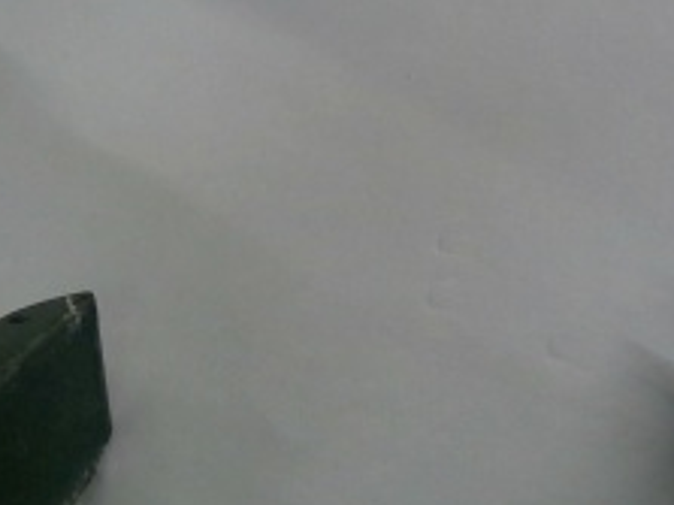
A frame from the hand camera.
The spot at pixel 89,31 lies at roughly 0.141 meters from the camera.
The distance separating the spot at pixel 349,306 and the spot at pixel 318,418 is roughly 0.019 meters.
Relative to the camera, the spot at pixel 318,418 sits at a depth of 0.101 meters.
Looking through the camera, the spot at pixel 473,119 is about 0.129 meters away.
